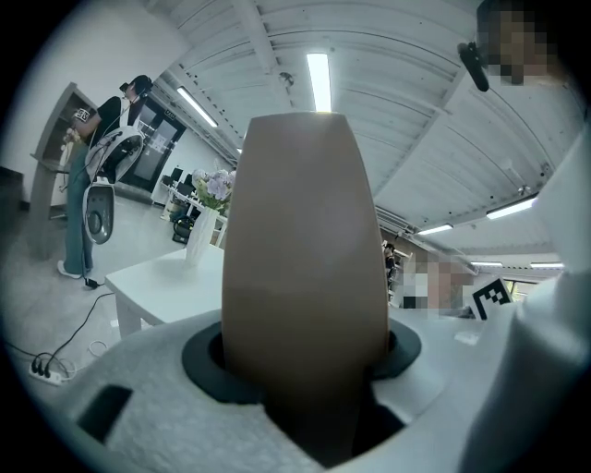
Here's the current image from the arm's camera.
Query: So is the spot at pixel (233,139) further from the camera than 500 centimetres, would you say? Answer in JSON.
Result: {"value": false}
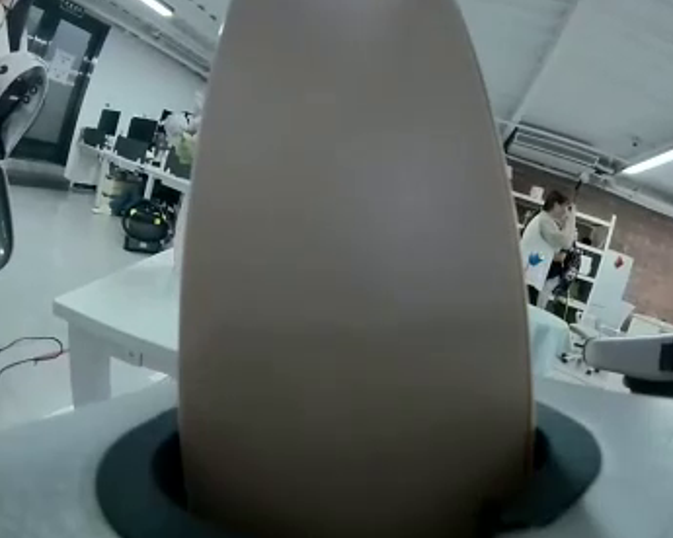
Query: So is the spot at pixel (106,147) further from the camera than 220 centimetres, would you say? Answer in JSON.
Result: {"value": true}
